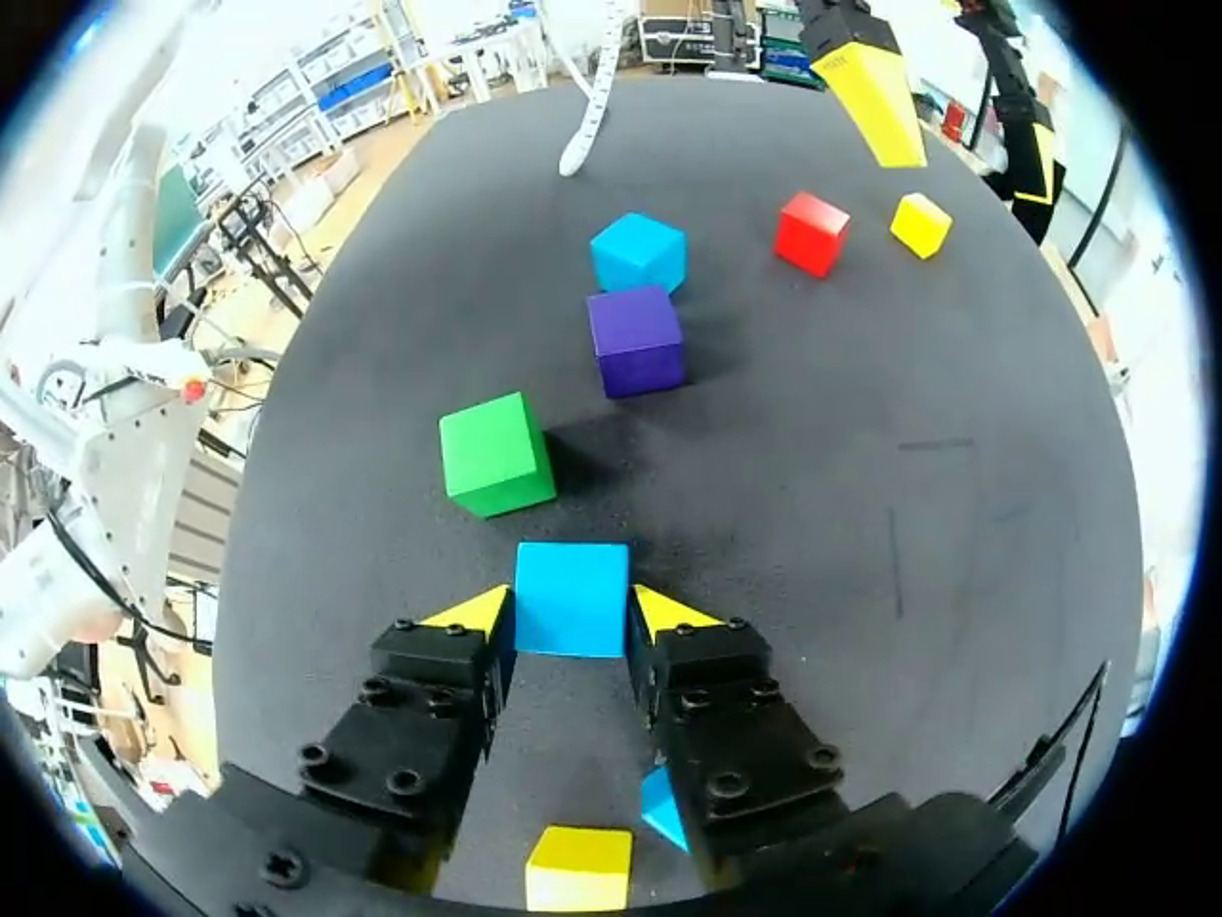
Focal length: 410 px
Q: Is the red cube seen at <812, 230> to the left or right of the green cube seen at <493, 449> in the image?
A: right
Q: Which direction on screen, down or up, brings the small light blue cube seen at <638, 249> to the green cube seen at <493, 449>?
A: down
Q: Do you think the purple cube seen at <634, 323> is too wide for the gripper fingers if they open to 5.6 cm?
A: no
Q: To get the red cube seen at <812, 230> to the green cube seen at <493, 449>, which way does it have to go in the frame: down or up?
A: down
